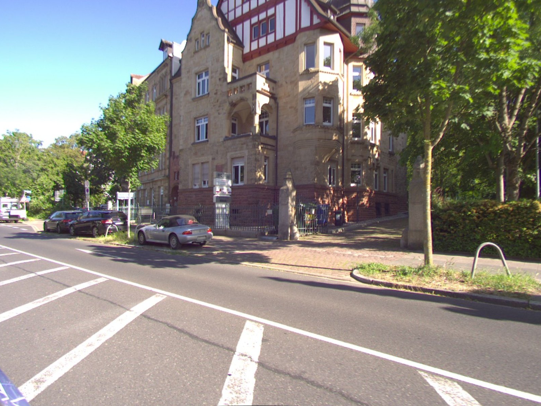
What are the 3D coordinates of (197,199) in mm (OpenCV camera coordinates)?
(-5617, -264, 25828)

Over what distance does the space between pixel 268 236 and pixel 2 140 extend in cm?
5990

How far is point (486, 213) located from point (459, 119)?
4.24 meters

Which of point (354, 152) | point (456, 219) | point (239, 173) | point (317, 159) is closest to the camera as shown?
point (456, 219)

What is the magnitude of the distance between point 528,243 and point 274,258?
755cm

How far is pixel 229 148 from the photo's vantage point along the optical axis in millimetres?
23876

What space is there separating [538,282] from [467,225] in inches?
156

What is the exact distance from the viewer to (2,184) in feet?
131

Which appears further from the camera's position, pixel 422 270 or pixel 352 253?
pixel 352 253

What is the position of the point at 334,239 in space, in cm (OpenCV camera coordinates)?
(317, 177, 1687)

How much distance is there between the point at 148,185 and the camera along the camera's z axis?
35.7 m

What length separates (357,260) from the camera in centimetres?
1117

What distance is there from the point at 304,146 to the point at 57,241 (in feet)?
53.1

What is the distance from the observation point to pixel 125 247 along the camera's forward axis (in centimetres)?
1539

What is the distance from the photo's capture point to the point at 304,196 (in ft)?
72.2

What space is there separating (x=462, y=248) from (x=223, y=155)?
55.7 feet

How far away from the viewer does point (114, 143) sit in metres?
14.8

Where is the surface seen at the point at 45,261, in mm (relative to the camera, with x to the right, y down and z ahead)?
(-7257, 1835, 10607)

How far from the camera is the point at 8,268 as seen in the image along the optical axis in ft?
29.3

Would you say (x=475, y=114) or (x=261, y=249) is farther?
(x=261, y=249)

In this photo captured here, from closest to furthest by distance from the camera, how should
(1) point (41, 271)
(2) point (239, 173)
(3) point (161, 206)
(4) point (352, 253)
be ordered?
(1) point (41, 271), (4) point (352, 253), (2) point (239, 173), (3) point (161, 206)

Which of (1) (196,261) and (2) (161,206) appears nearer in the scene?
(1) (196,261)

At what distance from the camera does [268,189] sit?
2320cm
